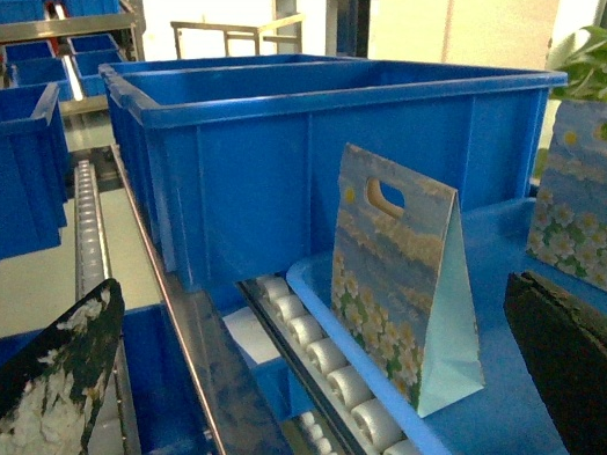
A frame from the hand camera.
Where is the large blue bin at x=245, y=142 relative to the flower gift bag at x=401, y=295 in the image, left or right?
left
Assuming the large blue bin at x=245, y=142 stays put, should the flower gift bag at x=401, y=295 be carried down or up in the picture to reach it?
up
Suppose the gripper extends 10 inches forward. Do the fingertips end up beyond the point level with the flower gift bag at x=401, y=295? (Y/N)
Y
